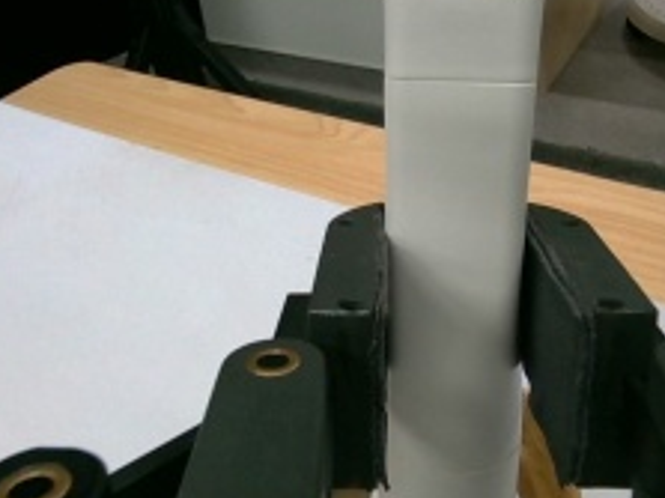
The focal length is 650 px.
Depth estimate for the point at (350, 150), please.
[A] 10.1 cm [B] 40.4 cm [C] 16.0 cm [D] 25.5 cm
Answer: [B] 40.4 cm
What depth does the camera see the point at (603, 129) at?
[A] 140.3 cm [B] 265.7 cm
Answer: [A] 140.3 cm
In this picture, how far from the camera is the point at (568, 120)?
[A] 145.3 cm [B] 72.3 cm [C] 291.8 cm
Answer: [A] 145.3 cm
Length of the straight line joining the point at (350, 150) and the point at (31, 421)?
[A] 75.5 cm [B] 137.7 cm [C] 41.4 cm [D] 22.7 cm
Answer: [D] 22.7 cm
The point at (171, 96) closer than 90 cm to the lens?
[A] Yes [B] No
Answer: [A] Yes
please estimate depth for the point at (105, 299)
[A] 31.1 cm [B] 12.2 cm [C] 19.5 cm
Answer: [A] 31.1 cm
